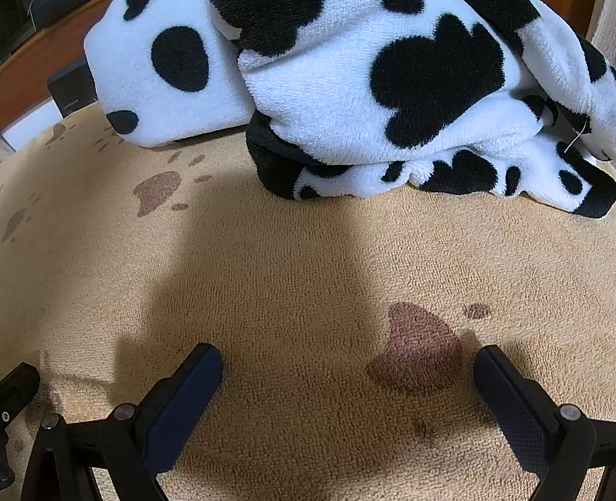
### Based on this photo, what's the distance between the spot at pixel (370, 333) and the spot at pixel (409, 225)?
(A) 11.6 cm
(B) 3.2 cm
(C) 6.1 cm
C

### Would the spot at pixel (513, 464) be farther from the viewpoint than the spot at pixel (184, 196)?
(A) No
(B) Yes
A

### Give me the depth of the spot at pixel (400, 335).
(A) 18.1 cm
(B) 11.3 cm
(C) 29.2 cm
B

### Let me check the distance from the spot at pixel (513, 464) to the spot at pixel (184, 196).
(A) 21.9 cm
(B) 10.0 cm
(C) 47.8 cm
A

